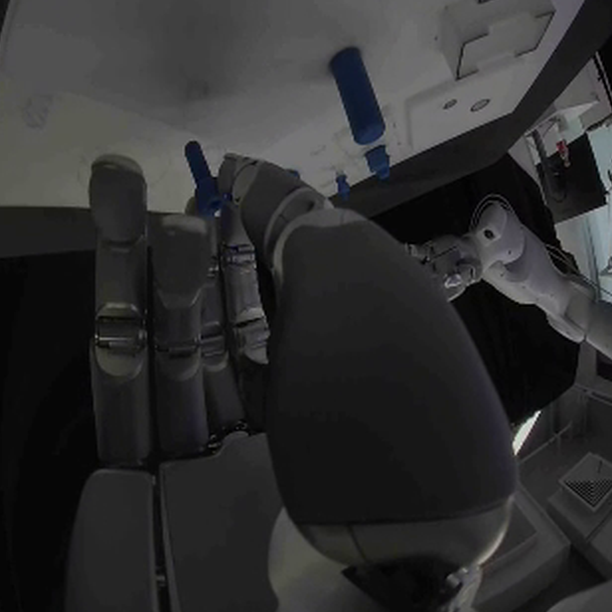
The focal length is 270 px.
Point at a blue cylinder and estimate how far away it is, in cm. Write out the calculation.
Pixel: (350, 72)
Edges: (342, 50), (373, 142)
Apparent size = √((373 − 342)² + (142 − 50)²) = 97 px
Actual size ≈ 3.9 cm
Depth = focal length × actual size / apparent size = 270 × 3.9 / 97 = 10.9 cm
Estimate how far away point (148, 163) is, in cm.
15.3
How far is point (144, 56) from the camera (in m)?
0.074
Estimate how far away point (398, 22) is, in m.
0.114
